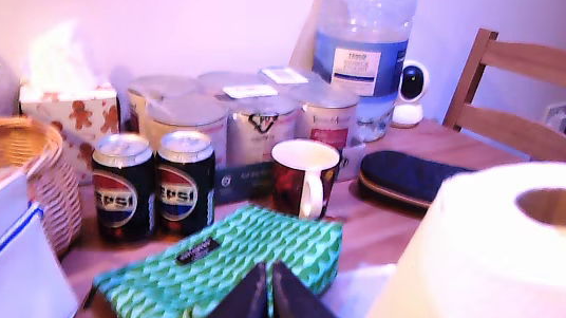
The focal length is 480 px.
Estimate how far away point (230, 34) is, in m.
0.759
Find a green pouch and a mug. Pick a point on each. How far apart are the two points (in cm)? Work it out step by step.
Green pouch: pixel (225, 267), depth: about 47.8 cm
Mug: pixel (304, 176), depth: about 55.4 cm
Difference in the image plane: about 12.6 cm
Depth difference = 55.4 - 47.8 = 7.6 cm
Total distance = sqrt(difference in the image plane^2 + depth difference^2) = sqrt(12.6^2 + 7.6^2) = 14.7 cm
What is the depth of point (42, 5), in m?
0.619
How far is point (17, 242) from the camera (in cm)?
36.1
